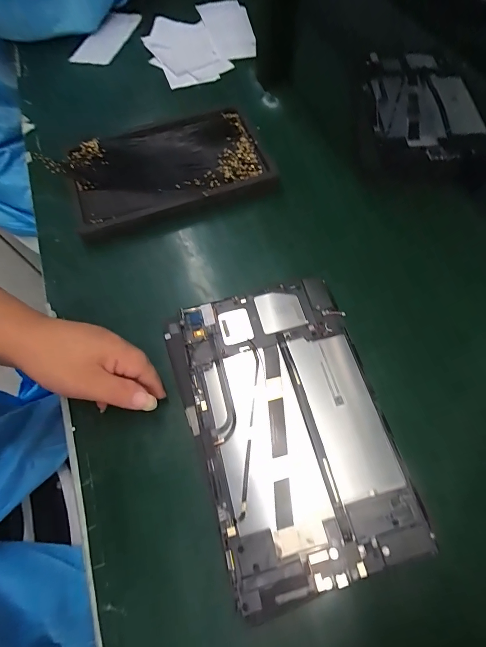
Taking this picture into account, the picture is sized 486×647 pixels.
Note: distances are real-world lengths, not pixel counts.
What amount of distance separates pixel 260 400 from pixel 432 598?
0.195 meters

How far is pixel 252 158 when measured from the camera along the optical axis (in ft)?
1.402

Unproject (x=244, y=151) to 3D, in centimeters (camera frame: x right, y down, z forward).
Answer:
(0.2, -22.3, 43.1)

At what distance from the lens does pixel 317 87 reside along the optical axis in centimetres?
49.3

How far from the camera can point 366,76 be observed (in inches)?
19.15

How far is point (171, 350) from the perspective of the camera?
0.321 metres

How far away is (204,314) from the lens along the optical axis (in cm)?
32.5

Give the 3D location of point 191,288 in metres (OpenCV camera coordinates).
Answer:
(-0.056, -0.039, 0.371)

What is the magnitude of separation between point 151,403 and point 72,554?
0.138 metres

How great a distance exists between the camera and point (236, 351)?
0.313 m

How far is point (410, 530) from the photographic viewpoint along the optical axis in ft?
0.804

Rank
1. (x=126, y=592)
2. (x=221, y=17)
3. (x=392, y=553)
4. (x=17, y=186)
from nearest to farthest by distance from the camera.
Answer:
(x=392, y=553) → (x=126, y=592) → (x=221, y=17) → (x=17, y=186)

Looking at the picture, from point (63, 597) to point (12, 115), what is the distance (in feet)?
2.687

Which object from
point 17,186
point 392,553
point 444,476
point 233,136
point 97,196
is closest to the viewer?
point 392,553

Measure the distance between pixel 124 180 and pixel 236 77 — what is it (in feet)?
0.951

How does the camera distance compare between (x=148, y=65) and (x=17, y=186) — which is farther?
(x=17, y=186)

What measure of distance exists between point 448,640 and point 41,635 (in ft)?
0.941

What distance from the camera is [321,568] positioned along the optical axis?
24.1 cm

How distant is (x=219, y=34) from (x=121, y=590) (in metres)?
0.838

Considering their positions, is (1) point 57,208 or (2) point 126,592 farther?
(1) point 57,208

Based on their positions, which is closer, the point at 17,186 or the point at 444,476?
the point at 444,476

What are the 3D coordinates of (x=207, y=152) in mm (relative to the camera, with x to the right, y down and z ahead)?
(-45, -221, 433)

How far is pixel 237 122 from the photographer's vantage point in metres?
0.449
